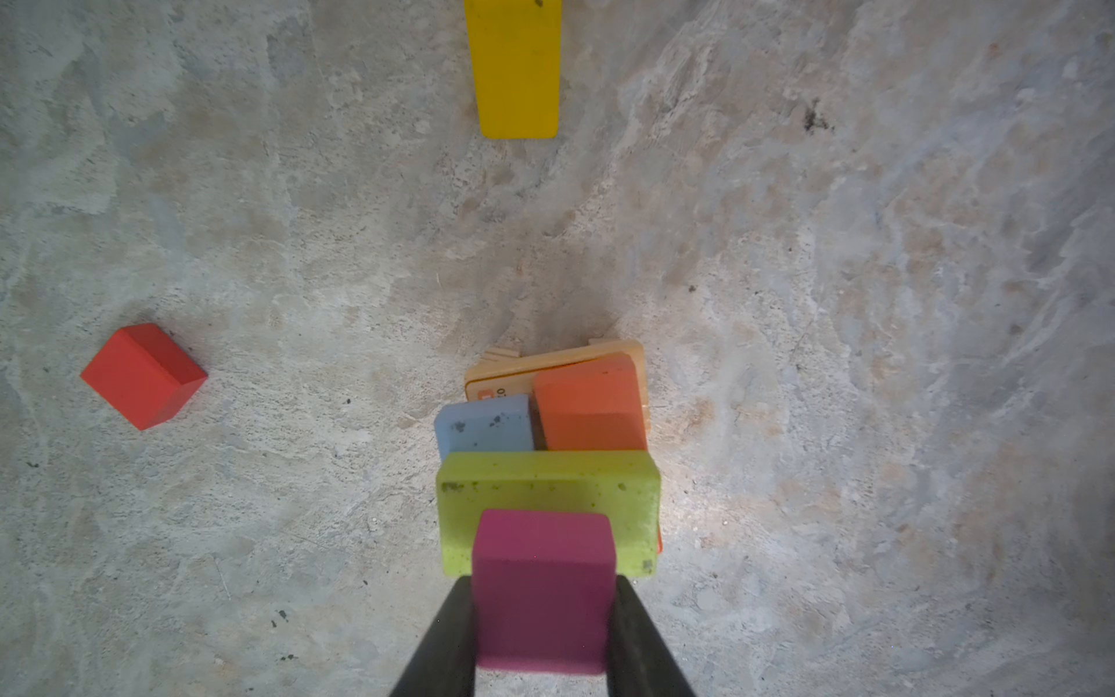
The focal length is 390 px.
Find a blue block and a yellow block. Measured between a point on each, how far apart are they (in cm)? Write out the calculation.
Blue block: pixel (482, 426), depth ≈ 11.6 cm
Yellow block: pixel (517, 65), depth ≈ 12.9 cm
Gap across the image ≈ 11.0 cm
Depth gap = 12.9 - 11.6 = 1.3 cm
Straight-line distance = sqrt(gap across the image^2 + depth gap^2) = sqrt(11.0^2 + 1.3^2) = 11.1 cm
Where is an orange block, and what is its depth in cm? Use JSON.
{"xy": [588, 401], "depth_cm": 11.4}
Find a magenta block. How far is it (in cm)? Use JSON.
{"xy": [543, 616], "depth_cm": 8.3}
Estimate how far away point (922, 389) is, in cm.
17.2
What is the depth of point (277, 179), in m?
0.155
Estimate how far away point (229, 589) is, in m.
0.203
